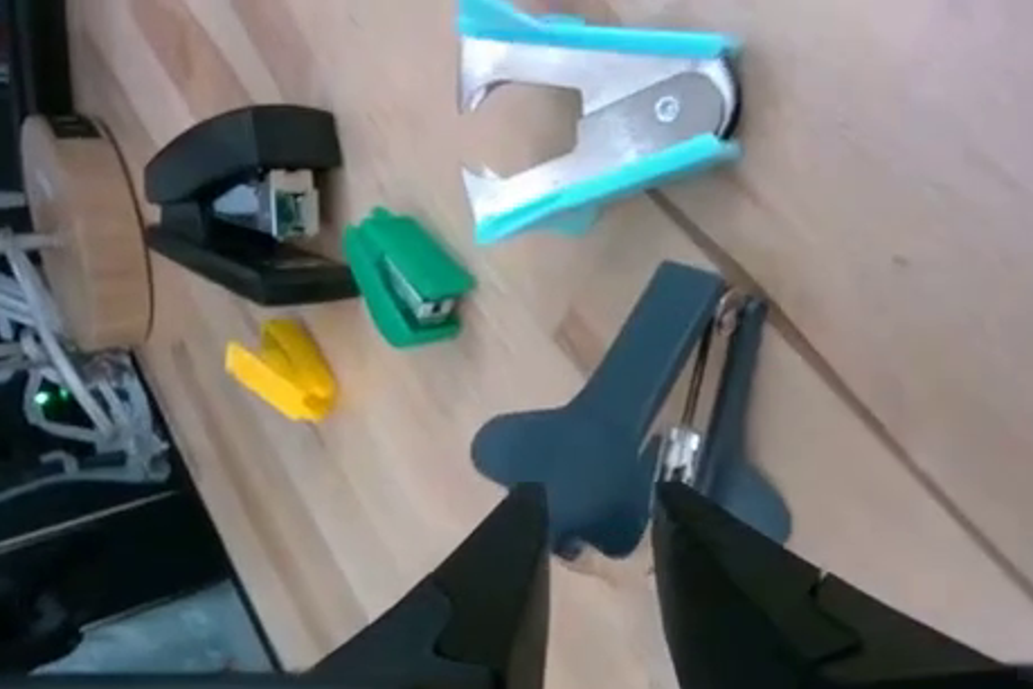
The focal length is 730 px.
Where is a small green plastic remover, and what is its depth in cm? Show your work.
Position in the image: (410, 278)
Opposite edges: (349, 228), (456, 335)
Size in the image = sqrt((456 - 349)^2 + (335 - 228)^2) = 151 px
Physical size ≈ 4.1 cm
Distance = focal length * physical size / size in the image = 730 * 4.1 / 151 = 19.8 cm
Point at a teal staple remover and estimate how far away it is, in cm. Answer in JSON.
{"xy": [651, 75], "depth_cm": 12.0}
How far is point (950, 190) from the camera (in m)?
0.10
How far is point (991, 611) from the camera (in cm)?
11.1
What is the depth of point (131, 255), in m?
0.41
